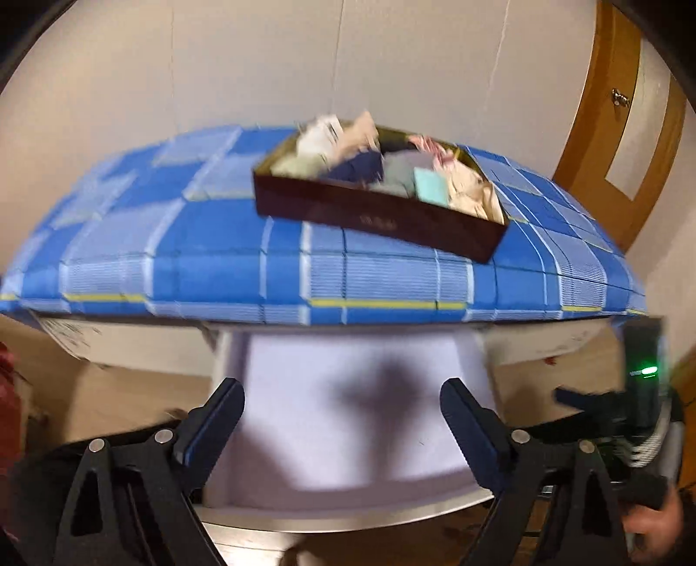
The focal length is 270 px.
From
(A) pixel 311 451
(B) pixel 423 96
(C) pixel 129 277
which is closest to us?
(C) pixel 129 277

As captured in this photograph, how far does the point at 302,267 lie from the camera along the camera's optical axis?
0.253 m

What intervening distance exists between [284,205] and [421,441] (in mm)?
408

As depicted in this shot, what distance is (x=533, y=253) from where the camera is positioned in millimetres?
295

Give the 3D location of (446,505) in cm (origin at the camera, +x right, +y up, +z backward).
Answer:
(12.7, -25.6, -23.7)

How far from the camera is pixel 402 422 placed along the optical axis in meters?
0.409

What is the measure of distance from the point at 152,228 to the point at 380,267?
0.931 ft

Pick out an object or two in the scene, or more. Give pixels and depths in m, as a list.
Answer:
- underwear (377, 166): 0.291 m
- white drawer (348, 436): 0.386 m
- dark brown box (375, 217): 0.256 m
- bed (305, 262): 0.253 m

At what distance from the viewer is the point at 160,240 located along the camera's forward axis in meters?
0.251

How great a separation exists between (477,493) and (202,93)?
97.7cm

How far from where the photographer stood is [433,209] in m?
0.235

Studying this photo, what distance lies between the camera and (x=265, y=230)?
10.53 inches

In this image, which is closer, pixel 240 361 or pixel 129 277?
pixel 129 277

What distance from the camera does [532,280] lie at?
0.916ft

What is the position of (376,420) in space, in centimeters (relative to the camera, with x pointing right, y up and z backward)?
(5.4, -20.2, -40.8)

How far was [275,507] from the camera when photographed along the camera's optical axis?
0.298m

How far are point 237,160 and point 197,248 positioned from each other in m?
0.240

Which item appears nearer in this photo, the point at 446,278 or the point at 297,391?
the point at 446,278
